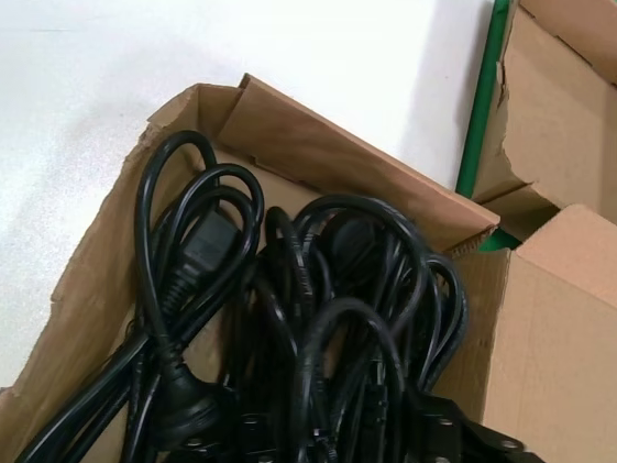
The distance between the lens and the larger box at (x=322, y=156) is 24.9 centimeters.
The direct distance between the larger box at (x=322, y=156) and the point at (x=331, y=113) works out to 7.2 centimeters.
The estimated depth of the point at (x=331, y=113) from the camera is 30.7 centimeters.
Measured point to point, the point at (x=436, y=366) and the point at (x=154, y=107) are 22.2 centimeters apart.
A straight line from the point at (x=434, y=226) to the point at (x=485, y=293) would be 5.2 centimeters long.
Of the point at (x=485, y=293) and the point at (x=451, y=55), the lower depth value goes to the point at (x=485, y=293).
